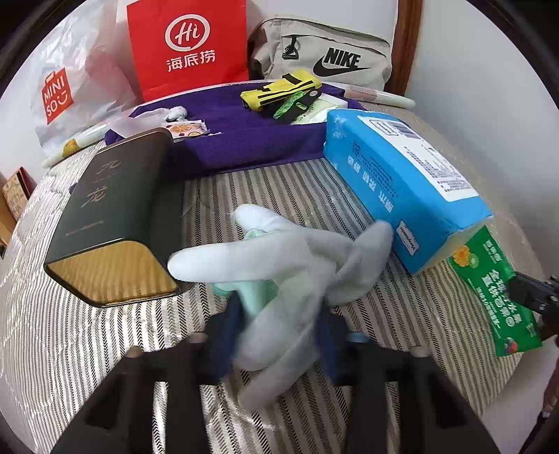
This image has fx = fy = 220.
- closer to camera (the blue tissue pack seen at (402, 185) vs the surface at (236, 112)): The blue tissue pack seen at (402, 185)
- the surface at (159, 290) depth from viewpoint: 0.12 meters
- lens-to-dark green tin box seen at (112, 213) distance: 0.08 meters
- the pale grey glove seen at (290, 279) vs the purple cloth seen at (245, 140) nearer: The pale grey glove
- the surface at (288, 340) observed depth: 0.10 meters
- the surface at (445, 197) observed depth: 0.10 meters
